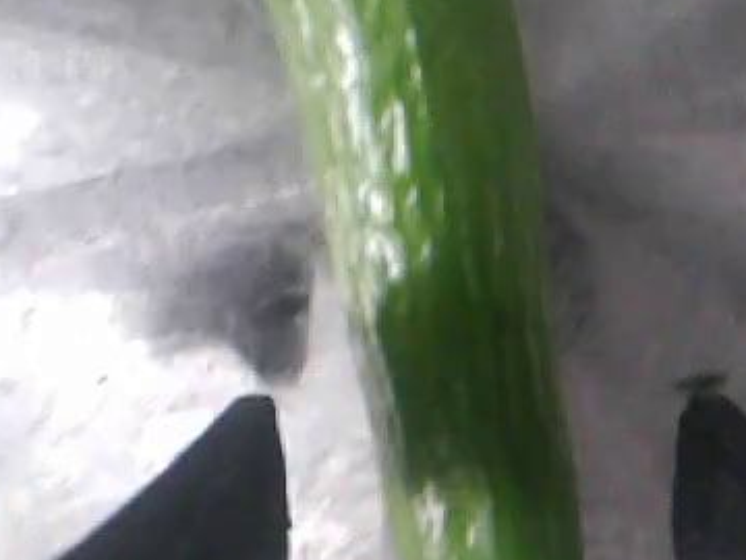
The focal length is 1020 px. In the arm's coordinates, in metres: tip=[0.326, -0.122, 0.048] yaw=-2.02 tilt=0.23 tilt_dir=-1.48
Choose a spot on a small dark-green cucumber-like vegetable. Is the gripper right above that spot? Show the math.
Small dark-green cucumber-like vegetable: at (396, 32)
Spot straight below the gripper: (482, 471)
Error right in the picture ≈ -0.010 m
Error up in the picture ≈ 0.052 m
Picture right, in the arm's axes = (cos(yaw), sin(yaw)) = (cos(-2.02), sin(-2.02)) = (-0.434, -0.901)
Picture up, in the arm's axes = (-sin(yaw), cos(yaw)) = (0.901, -0.434)
Move = error right × picture right + error up × picture up = -0.010 × (-0.434, -0.901) + 0.052 × (0.901, -0.434) = (0.051, -0.014) m
Goal = tip + move = (0.326, -0.122) + (0.051, -0.014) = (0.377, -0.136) m
Distance to move = √(0.051² + (-0.014)²) = 0.053 m
Lined up (within 0.02 m)? 0.053 ≥ 0.02, so no
